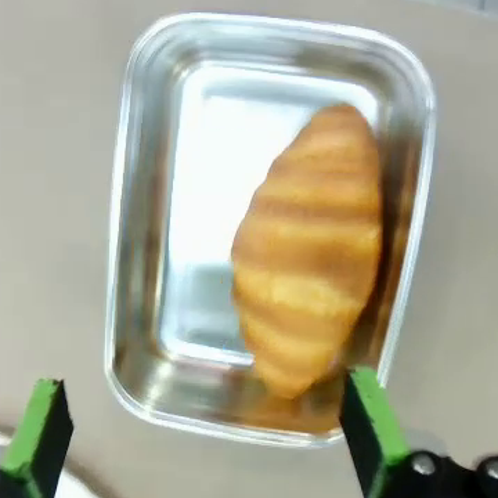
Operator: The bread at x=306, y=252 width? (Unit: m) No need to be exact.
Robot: approx. 0.07 m
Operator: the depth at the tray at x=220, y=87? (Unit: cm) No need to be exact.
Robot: approx. 24 cm
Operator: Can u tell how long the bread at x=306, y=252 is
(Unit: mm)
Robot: approx. 133 mm
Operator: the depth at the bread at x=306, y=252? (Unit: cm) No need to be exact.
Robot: approx. 21 cm
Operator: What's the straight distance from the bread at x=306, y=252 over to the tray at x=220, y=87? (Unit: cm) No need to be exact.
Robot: approx. 9 cm
